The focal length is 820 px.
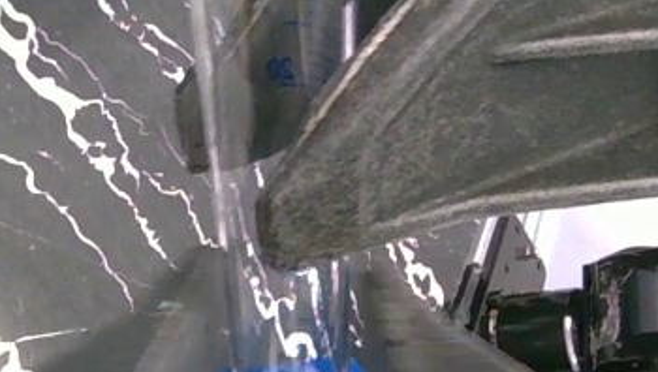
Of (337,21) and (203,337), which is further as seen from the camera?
(203,337)

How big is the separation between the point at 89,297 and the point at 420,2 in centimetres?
25.2

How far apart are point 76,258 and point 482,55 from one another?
9.76 inches

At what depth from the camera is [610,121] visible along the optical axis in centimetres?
11.6

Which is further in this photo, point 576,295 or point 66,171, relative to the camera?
point 576,295

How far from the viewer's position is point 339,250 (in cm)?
10.4

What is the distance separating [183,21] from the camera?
15.18 inches

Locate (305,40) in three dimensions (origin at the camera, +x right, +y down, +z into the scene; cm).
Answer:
(-0.3, -1.7, 9.7)

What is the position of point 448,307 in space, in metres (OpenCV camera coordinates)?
(0.078, 0.079, 0.539)

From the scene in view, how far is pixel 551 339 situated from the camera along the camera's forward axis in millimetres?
525

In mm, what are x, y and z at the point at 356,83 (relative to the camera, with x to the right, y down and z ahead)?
(3, -12, 96)

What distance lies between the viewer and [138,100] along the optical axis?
0.35 m

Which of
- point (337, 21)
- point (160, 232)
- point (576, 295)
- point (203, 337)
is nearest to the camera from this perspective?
point (337, 21)

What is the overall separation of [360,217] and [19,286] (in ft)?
0.74

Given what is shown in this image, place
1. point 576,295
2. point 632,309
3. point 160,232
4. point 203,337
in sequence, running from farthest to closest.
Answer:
point 576,295 > point 632,309 > point 160,232 > point 203,337

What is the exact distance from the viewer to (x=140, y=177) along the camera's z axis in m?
0.35

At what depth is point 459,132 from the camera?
0.10 meters

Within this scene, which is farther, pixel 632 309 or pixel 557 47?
pixel 632 309

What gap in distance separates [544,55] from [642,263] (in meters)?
0.42

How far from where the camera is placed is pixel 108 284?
323mm

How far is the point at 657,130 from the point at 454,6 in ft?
0.15

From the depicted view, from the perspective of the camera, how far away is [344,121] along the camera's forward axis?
0.10 metres
